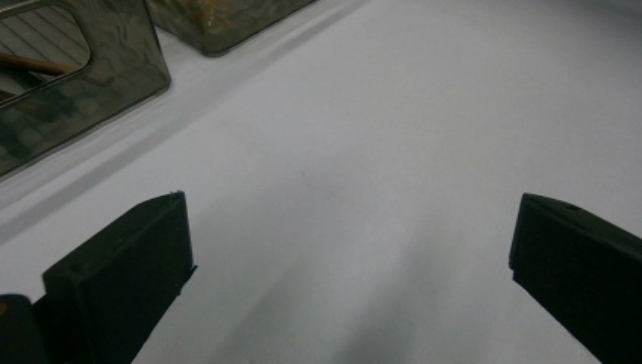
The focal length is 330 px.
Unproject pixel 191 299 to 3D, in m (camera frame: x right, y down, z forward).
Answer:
(-0.049, 0.044, 0.124)

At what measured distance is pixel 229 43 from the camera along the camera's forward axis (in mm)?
213

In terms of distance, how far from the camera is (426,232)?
0.149 metres

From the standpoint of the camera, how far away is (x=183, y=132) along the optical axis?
0.174 m

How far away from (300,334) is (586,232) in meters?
0.093

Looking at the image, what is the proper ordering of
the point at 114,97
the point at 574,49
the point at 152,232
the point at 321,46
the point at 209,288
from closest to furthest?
1. the point at 152,232
2. the point at 209,288
3. the point at 114,97
4. the point at 321,46
5. the point at 574,49

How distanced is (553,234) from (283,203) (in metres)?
0.105

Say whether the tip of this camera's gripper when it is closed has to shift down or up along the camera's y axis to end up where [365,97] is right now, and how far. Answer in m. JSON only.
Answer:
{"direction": "up", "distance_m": 0.059}

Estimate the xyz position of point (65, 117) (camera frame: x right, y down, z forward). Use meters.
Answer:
(-0.121, -0.031, 0.155)

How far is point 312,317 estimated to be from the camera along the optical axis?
0.406 feet

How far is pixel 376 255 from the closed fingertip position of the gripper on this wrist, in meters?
0.039

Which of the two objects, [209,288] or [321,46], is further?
[321,46]

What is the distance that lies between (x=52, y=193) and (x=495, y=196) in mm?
210

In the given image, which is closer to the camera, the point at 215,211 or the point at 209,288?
the point at 209,288

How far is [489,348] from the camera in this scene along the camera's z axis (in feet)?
0.400

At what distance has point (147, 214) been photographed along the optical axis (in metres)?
0.072

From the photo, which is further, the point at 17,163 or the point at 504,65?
the point at 504,65

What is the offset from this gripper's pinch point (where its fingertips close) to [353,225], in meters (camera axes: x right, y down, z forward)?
(0.005, 0.012, 0.035)

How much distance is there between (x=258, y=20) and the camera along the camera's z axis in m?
0.223

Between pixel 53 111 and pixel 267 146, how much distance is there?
0.098 meters

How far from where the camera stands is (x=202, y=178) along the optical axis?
0.158 m

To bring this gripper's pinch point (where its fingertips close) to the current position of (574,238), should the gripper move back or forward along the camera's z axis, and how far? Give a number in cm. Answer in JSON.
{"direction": "back", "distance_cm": 4.5}

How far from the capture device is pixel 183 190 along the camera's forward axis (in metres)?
0.153

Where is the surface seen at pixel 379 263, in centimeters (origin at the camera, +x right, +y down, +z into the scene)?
(2.5, 3.4, 13.9)

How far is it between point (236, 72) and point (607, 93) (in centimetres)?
24.9

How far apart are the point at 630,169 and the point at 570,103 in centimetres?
5.4

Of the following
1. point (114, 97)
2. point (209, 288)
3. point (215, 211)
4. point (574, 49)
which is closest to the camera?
point (209, 288)
